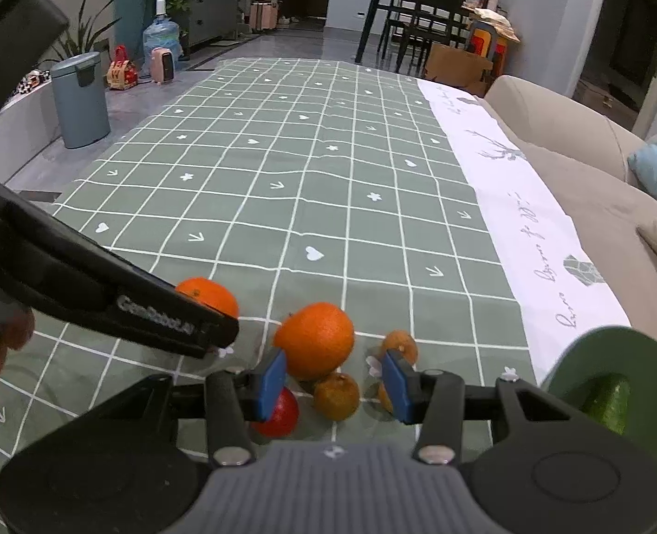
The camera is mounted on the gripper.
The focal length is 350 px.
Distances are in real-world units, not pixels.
How far is the spot at pixel (404,208) from the spot at pixel (491,38)? Use a full sentence.
Answer: The straight-line distance between the spot at pixel (404,208) and the spot at pixel (491,38) is 100.7 inches.
Is the spot at pixel (404,208) at a shallower depth than the spot at pixel (553,28)? Answer yes or no.
Answer: yes
Find the distance between the spot at pixel (491,38) and the camera. Use a full sentence.
Answer: Looking through the camera, the spot at pixel (491,38) is about 77.0 inches away.
the spot at pixel (404,211) vs the spot at pixel (426,437), which is further away
Use a full sentence.
Answer: From the camera's viewpoint, the farther of the spot at pixel (404,211) and the spot at pixel (426,437) is the spot at pixel (404,211).
